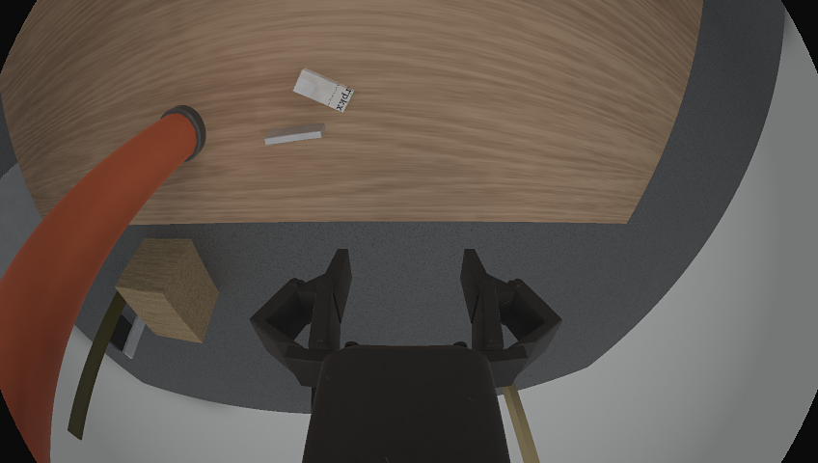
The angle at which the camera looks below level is 49°.
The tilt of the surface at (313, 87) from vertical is 90°.
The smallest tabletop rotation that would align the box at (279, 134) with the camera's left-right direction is 1°.
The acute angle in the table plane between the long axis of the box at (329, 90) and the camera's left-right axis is 32°.
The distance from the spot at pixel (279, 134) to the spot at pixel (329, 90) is 3.5 inches.
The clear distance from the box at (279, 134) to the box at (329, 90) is 1.1 inches.
